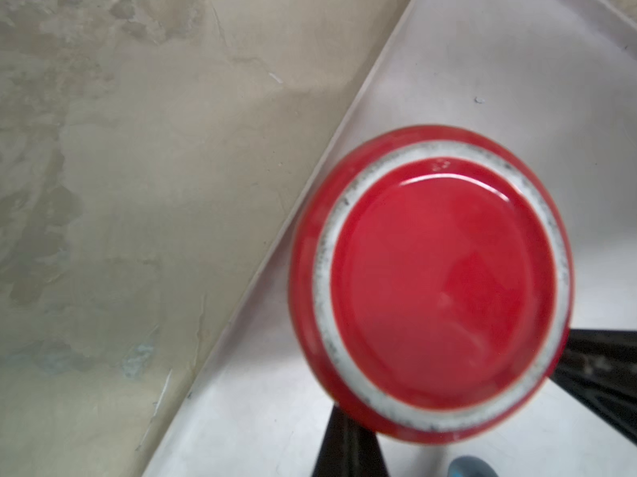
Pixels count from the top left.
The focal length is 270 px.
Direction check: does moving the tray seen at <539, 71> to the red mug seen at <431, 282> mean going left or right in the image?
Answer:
left
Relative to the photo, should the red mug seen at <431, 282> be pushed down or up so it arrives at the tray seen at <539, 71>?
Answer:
up
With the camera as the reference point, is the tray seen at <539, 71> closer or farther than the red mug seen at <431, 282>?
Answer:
farther
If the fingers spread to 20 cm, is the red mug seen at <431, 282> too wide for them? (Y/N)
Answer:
N
